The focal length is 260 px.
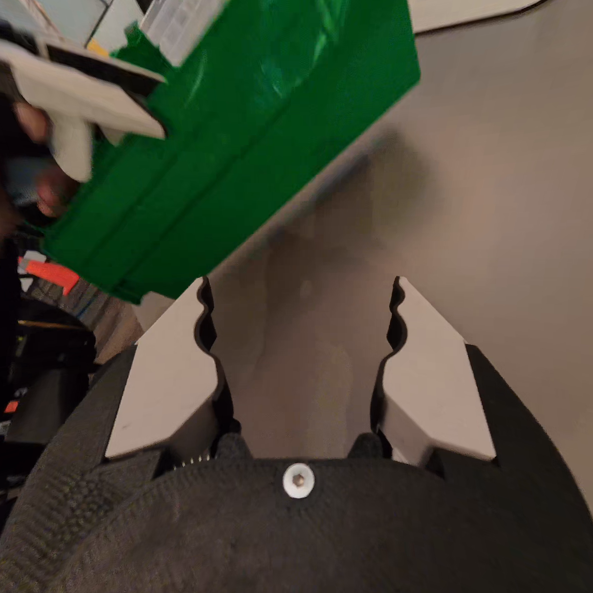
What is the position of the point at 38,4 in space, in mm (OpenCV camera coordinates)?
(-3082, -3502, 3256)

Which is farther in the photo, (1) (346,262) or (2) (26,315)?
(2) (26,315)

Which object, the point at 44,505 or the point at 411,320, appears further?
the point at 411,320

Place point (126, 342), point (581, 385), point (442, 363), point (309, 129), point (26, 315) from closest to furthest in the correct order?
point (442, 363)
point (581, 385)
point (309, 129)
point (26, 315)
point (126, 342)

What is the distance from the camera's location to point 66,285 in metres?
3.102

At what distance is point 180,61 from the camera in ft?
2.149

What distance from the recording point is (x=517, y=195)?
16.3 centimetres

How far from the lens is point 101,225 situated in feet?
0.634

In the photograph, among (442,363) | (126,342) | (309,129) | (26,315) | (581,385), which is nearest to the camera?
(442,363)

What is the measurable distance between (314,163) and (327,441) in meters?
0.207

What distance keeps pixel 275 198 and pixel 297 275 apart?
7.1 centimetres

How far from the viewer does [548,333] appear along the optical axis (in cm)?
13.4

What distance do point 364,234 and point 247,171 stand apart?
0.343ft

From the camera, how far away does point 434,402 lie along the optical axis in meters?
0.067

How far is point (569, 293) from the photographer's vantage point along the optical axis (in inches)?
5.27

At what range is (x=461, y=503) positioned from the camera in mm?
46

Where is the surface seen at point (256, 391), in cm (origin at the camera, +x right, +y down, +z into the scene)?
(-3.5, 8.3, 23.1)

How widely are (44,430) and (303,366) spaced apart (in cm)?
130.4

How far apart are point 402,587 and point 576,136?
0.238 meters

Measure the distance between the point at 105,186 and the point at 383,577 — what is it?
0.226 metres

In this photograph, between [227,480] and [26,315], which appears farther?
[26,315]

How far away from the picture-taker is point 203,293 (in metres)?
0.119

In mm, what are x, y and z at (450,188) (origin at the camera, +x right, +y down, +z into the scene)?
(113, -79, 190)
